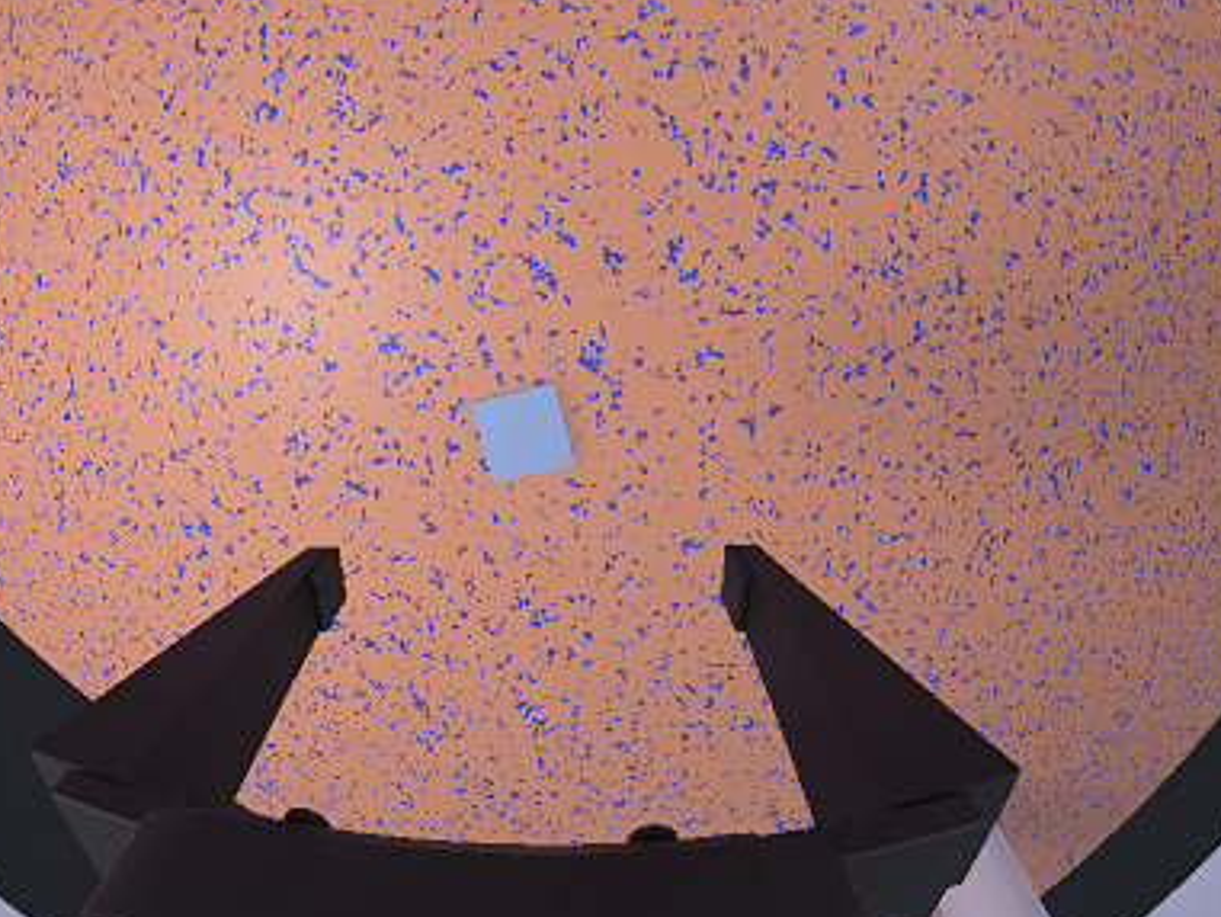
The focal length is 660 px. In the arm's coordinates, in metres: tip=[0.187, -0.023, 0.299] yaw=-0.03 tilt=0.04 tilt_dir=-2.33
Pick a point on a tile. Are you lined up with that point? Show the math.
Tile: pixel (523, 431)
Spot straight below the gripper: (560, 375)
Error right in the picture ~ -0.020 m
Error up in the picture ~ -0.029 m
Picture right, in the arm's axes = (cos(yaw), sin(yaw)) = (cos(-0.03), sin(-0.03)) = (1.000, -0.030)
Picture up, in the arm's axes = (-sin(yaw), cos(yaw)) = (0.030, 1.000)
Move = error right * picture right + error up * picture up = -0.020 * (1.000, -0.030) + (-0.029) * (0.030, 1.000) = (-0.021, -0.028) m
Goal = tip + move = (0.187, -0.023) + (-0.021, -0.028) = (0.166, -0.051) m
Distance to move = sqrt((-0.021)**2 + (-0.028)**2) = 0.035 m
Lined up (within 0.02 m)? 0.035 >= 0.02, so no
